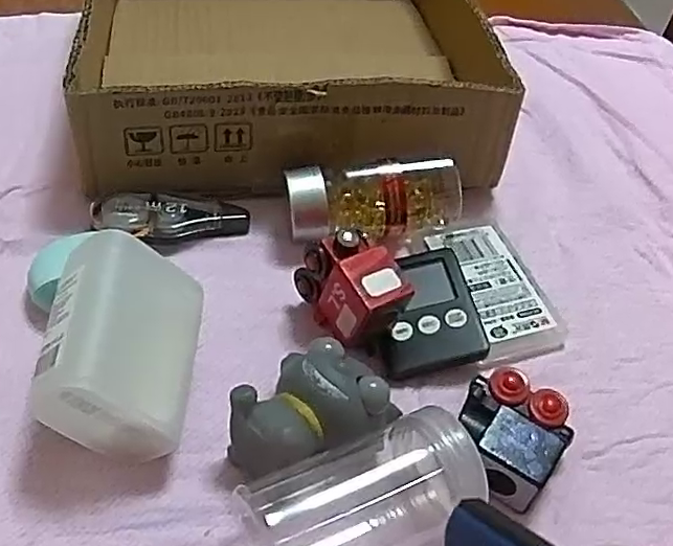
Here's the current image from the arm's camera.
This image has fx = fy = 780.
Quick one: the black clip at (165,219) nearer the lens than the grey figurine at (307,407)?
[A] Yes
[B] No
[B] No
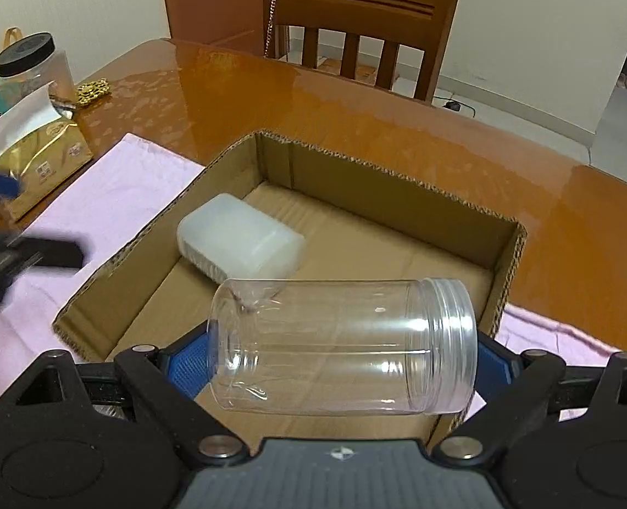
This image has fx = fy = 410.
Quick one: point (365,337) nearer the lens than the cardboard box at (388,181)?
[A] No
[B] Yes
[B] Yes
